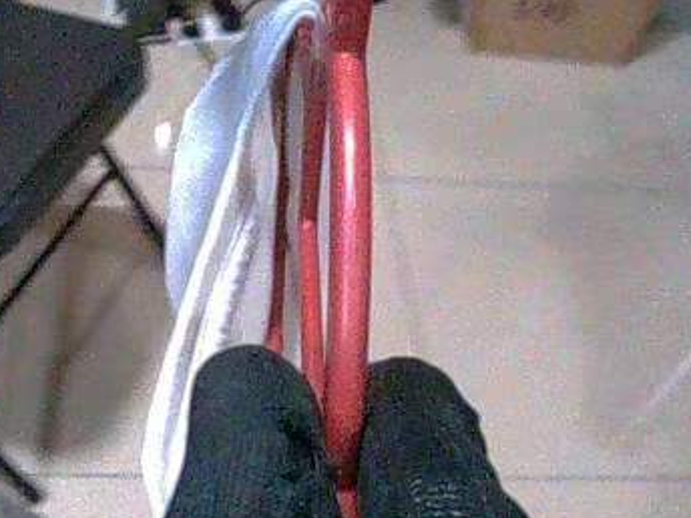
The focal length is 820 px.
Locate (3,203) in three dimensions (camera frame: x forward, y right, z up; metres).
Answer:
(0.739, -0.321, 0.052)

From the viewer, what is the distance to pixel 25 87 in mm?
854

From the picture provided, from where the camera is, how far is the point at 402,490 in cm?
6.9

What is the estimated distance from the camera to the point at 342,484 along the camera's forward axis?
0.272 feet

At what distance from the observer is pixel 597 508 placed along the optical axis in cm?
99.1

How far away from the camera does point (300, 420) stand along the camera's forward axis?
7.8cm

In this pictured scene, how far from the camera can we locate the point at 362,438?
8.1 centimetres

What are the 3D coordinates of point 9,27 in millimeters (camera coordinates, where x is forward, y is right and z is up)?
(920, -389, 268)

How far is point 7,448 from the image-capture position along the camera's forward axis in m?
0.94

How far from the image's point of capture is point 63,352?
1050mm

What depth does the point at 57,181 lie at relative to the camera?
801 mm

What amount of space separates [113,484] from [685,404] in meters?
0.76

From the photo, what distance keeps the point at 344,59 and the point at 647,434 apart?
42.84 inches

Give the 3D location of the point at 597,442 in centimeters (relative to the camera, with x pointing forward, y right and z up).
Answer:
(105.9, 31.9, -23.6)
